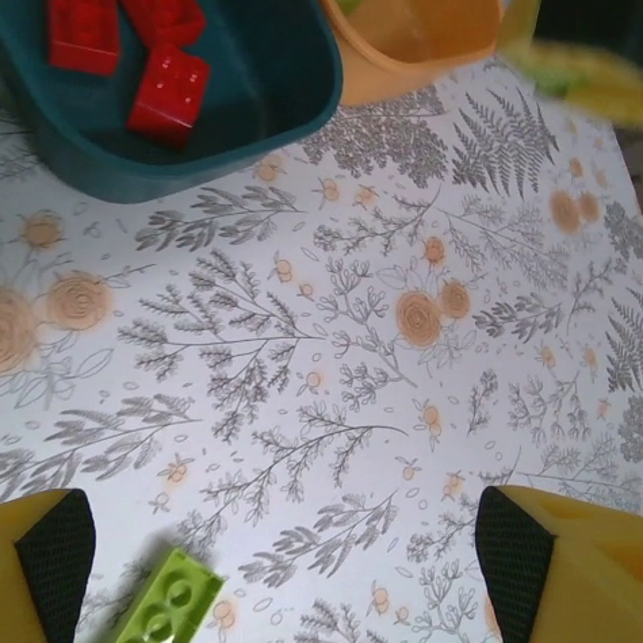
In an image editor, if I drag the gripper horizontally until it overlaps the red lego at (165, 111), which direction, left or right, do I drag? left
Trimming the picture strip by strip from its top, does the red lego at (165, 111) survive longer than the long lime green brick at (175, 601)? no
